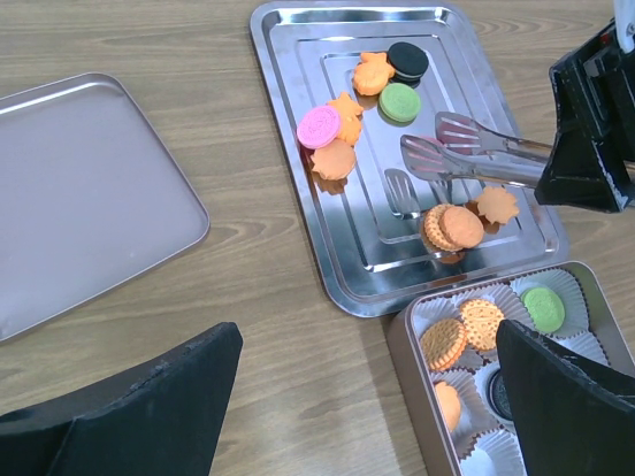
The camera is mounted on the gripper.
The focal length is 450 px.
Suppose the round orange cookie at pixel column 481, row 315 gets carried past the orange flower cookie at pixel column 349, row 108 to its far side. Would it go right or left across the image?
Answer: Left.
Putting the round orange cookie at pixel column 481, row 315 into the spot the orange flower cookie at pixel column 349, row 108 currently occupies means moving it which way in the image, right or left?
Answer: Left.
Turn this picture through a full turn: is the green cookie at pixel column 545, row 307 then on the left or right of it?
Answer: Right.
